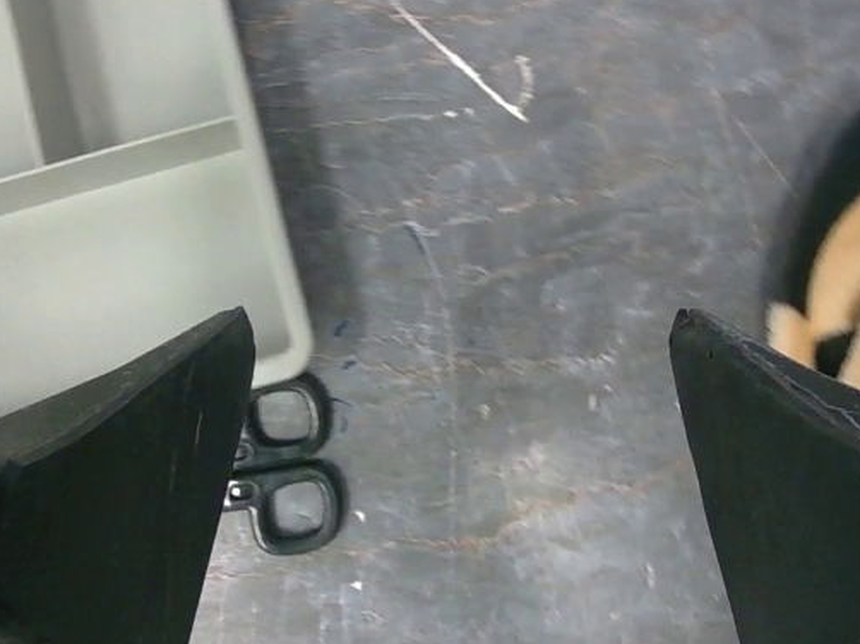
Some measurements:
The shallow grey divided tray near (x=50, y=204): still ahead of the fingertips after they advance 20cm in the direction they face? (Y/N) N
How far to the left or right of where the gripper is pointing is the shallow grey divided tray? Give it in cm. 15.4cm left
